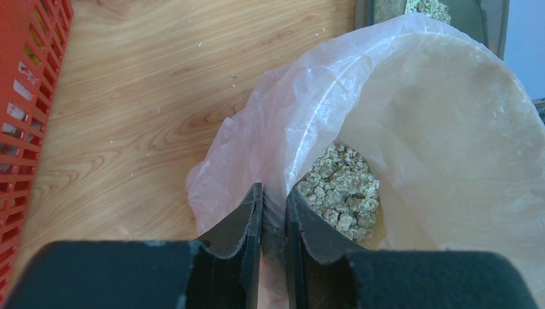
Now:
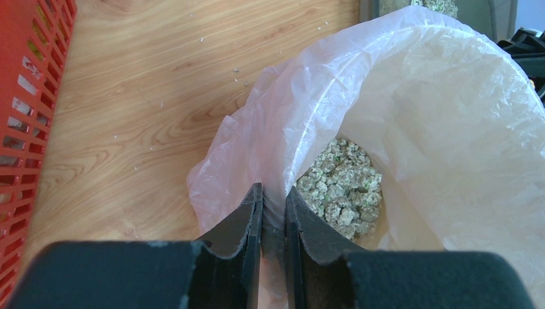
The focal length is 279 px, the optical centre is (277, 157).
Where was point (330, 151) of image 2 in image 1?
[328, 157]
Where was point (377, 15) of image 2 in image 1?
[373, 21]
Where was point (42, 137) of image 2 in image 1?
[36, 143]
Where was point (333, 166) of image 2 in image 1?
[331, 171]
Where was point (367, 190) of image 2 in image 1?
[364, 196]
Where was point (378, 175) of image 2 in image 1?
[375, 181]
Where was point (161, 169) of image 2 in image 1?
[158, 175]
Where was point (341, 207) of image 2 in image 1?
[339, 212]
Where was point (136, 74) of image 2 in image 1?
[133, 79]
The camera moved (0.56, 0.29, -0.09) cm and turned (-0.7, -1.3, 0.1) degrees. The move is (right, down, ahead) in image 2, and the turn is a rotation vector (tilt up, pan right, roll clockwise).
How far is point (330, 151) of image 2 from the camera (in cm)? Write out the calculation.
Match in image 1: (328, 157)
Lens distortion: small
With the camera's turn undone = (328, 157) rotated by (0.7, 1.3, -0.1) degrees = (335, 153)
Shift in x = 335 − 330 = 5 px, too small to triangulate
Depth by eye ≈ 37.9 cm
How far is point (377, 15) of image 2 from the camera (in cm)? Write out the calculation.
Match in image 1: (373, 21)
Lens distortion: small
With the camera's turn undone = (373, 21) rotated by (0.7, 1.3, -0.1) degrees = (381, 15)
Shift in x = 381 − 377 = 4 px, too small to triangulate
Depth by eye ≈ 38.7 cm
